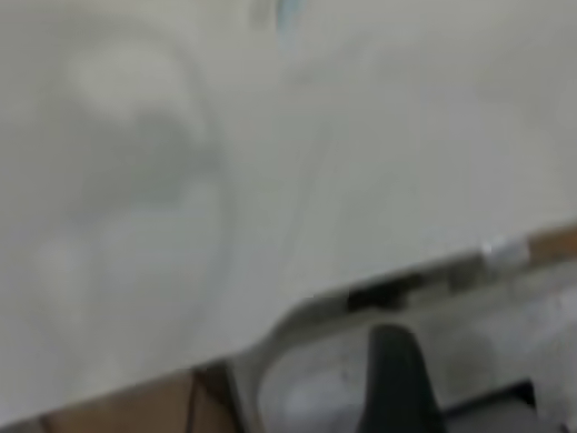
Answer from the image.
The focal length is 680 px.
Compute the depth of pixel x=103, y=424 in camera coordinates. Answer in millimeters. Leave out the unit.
1313

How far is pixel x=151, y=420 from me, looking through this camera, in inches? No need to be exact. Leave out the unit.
53

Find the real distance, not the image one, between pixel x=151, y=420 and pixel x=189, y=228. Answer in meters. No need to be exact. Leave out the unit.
1.00

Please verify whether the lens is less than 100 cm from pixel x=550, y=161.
yes

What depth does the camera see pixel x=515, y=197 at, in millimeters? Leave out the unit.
514

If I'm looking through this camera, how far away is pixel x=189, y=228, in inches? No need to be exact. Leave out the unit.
18

